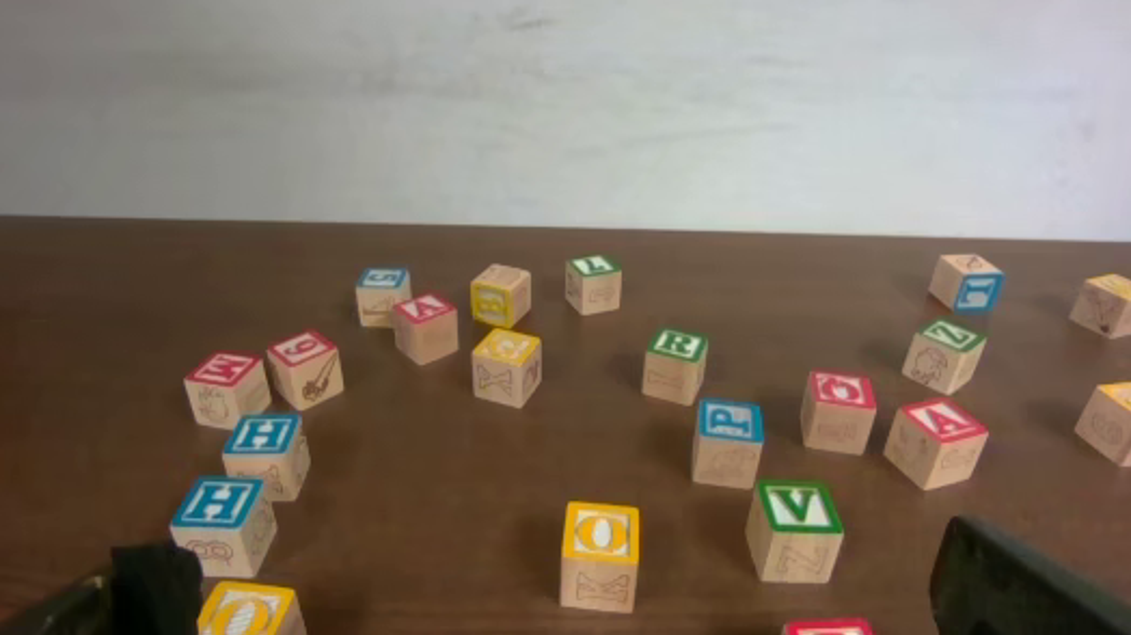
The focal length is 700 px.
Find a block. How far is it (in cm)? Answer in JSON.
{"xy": [598, 579], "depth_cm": 28.0}
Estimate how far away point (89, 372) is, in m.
0.44
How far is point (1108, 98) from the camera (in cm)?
55.4
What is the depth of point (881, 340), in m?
0.47
